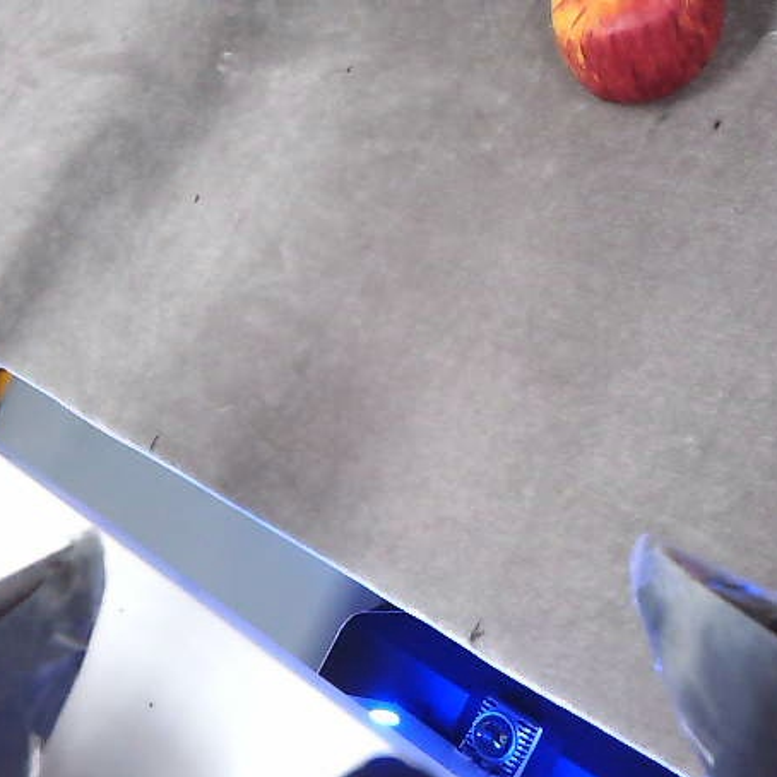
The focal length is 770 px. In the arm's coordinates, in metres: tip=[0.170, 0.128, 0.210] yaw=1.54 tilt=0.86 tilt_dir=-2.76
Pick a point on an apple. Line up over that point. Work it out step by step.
Apple: at (632, 50)
Going straight down, the gripper lands at: (587, 659)
Gap right in the picture ≈ 0.052 m
Gap up in the picture ≈ 0.234 m
Picture right, in the arm's axes = (cos(yaw), sin(yaw)) = (cos(1.54), sin(1.54)) = (0.031, 1.000)
Picture up, in the arm's axes = (-sin(yaw), cos(yaw)) = (-1.000, 0.031)
Move = gap right · picture right + gap up · picture up = 0.052 · (0.031, 1.000) + 0.234 · (-1.000, 0.031) = (-0.232, 0.059) m
Goal = tip + move = (0.170, 0.128) + (-0.232, 0.059) = (-0.062, 0.187) m
Length of the move = √((-0.232)² + 0.059²) = 0.239 m
Lined up before the move (within 0.02 m)? 0.239 ≥ 0.02, so no
